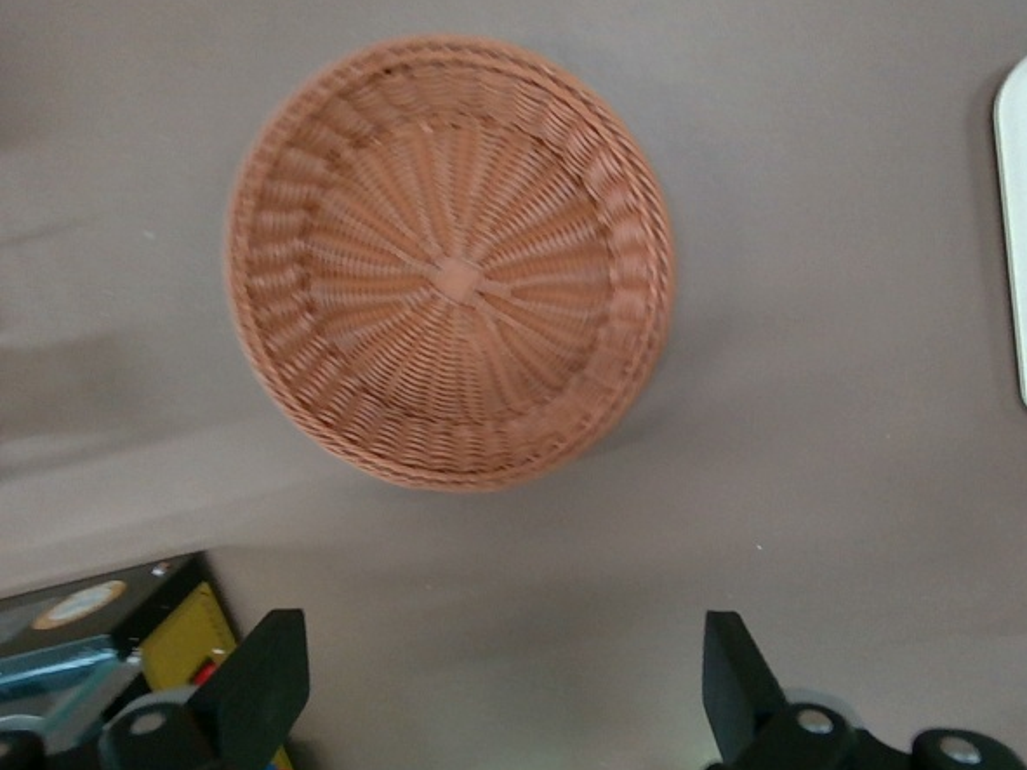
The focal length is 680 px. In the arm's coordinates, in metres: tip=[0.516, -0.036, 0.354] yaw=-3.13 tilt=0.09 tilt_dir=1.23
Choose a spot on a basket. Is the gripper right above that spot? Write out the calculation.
Basket: at (449, 259)
Where the gripper would land: (555, 361)
Offset right in the picture ~ -0.074 m
Offset up in the picture ~ 0.074 m
Picture right, in the arm's axes = (cos(yaw), sin(yaw)) = (cos(-3.13), sin(-3.13)) = (-1.000, -0.012)
Picture up, in the arm's axes = (-sin(yaw), cos(yaw)) = (0.012, -1.000)
Move = offset right * picture right + offset up * picture up = -0.074 * (-1.000, -0.012) + 0.074 * (0.012, -1.000) = (0.075, -0.073) m
Goal = tip + move = (0.516, -0.036) + (0.075, -0.073) = (0.591, -0.109) m
Length of the move = sqrt(0.075**2 + (-0.073)**2) = 0.105 m
Lined up (within 0.02 m)? 0.105 >= 0.02, so no
